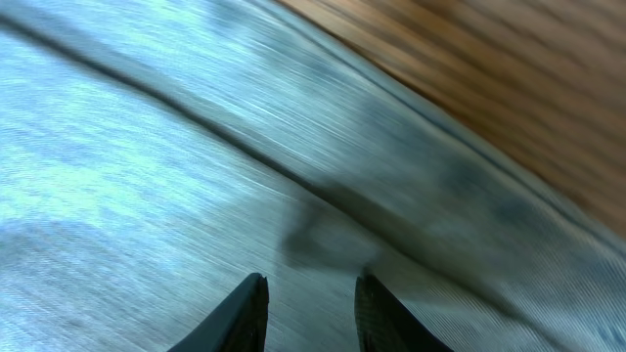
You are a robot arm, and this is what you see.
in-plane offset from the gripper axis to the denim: Left 0.059 m; up 0.010 m
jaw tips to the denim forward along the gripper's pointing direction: 0.029 m
